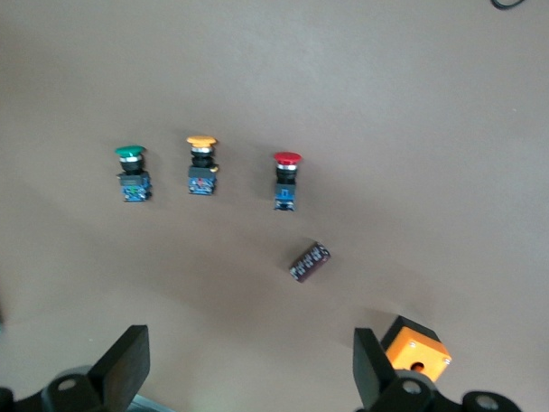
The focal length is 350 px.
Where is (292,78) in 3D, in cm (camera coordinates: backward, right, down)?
(-47.5, 2.4, -17.3)

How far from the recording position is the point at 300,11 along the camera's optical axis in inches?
17.78

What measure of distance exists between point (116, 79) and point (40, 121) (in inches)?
5.33

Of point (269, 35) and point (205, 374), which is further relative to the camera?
point (205, 374)

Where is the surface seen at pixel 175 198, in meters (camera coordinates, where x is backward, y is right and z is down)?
(-0.533, -0.150, -0.012)

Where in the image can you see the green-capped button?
[132,172]

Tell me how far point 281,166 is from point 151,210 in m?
0.22

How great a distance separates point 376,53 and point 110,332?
61.7cm

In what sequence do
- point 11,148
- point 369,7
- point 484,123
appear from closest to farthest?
point 369,7, point 484,123, point 11,148

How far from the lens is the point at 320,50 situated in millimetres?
463

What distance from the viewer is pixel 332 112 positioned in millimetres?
484

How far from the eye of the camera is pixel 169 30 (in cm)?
46.8

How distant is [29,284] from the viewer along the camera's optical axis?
0.59 meters

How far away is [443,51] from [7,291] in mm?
780

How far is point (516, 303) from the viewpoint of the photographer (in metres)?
0.55

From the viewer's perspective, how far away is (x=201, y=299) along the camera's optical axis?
579 mm

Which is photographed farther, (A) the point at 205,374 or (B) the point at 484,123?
(A) the point at 205,374

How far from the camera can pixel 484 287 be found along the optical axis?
0.54 metres
